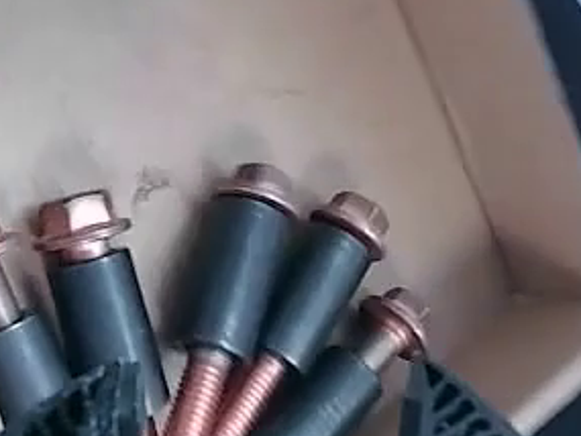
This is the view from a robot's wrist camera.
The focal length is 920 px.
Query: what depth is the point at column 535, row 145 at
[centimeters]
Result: 24.7 cm from the camera.
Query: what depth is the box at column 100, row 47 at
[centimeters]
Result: 20.7 cm from the camera.
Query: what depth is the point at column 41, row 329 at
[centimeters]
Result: 18.2 cm from the camera.
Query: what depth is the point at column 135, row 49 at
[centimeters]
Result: 21.2 cm from the camera.
